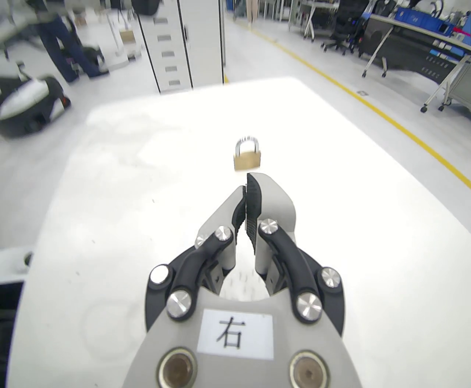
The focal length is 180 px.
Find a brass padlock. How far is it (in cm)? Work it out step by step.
Pixel: (245, 161)
Opposite edges: (235, 154), (260, 152)
Size in pixels = sqrt((260 - 235)^2 + (154 - 152)^2) = 25 px
Physical size ≈ 4.0 cm
Distance from the camera = focal length * physical size / size in pixels = 180 * 4.0 / 25 = 28.8 cm
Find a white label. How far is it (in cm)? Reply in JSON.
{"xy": [239, 334], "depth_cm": 4.9}
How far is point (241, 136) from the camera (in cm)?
36.1
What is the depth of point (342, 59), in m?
2.948
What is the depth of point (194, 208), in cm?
25.4
